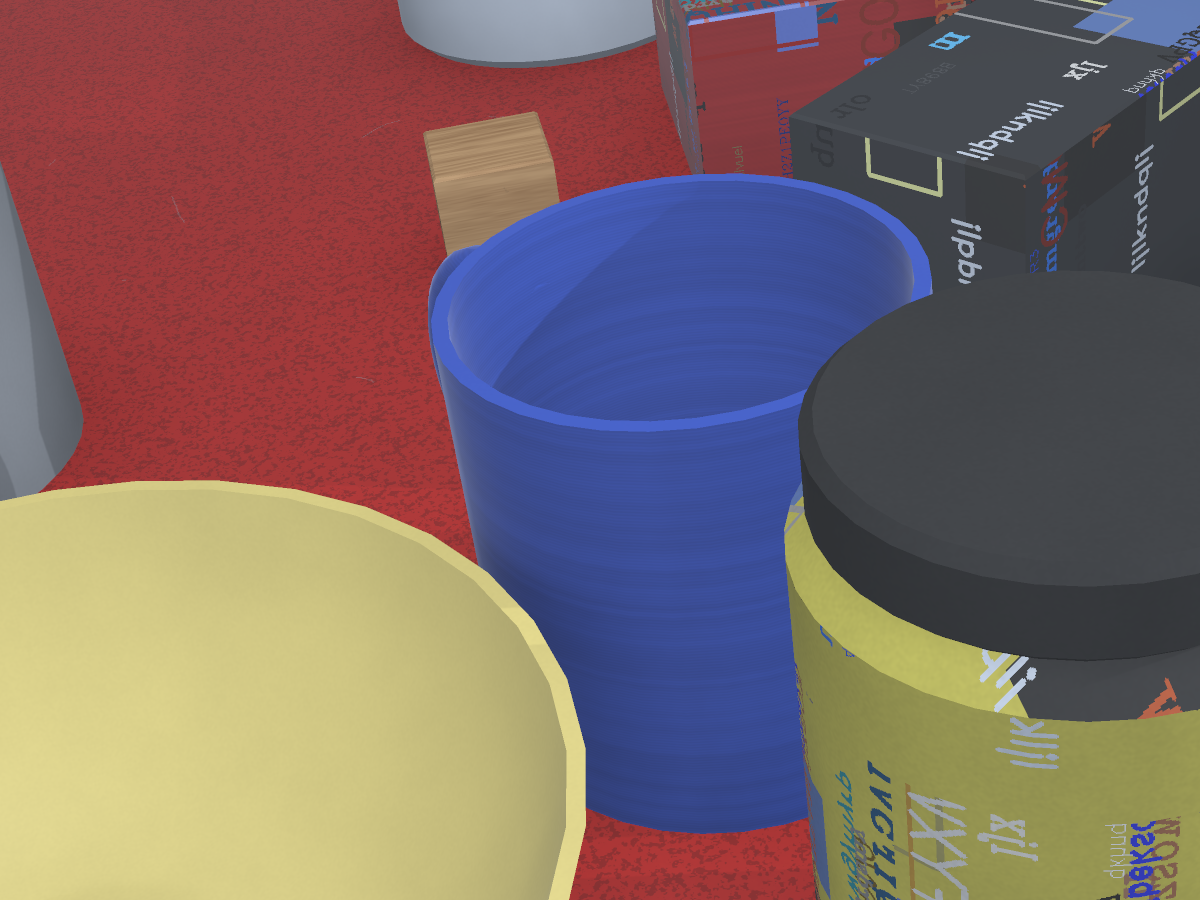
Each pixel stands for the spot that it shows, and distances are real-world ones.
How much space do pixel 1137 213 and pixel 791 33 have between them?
127 mm

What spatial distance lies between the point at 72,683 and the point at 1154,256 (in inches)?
10.27

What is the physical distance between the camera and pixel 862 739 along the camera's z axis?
252 mm

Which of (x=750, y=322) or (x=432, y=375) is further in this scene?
(x=432, y=375)

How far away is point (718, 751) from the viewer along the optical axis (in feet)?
1.159

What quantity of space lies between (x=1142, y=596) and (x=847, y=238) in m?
0.162

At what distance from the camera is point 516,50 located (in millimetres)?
662

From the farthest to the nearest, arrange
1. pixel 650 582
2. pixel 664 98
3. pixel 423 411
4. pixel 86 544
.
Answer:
pixel 664 98 > pixel 423 411 > pixel 86 544 > pixel 650 582

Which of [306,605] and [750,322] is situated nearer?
[306,605]

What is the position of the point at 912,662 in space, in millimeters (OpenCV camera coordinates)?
(38, 26, 239)

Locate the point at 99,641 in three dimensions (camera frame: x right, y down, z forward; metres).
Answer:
(-0.099, 0.038, 0.387)

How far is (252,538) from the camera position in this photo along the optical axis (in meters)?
0.378

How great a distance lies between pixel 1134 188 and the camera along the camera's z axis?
43.8cm

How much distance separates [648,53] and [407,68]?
0.280ft

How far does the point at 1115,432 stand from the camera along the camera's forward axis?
243 millimetres

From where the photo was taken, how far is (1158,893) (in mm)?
246

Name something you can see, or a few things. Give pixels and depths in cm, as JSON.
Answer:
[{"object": "block", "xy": [489, 176], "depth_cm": 53.3}]

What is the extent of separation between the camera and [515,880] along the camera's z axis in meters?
0.318
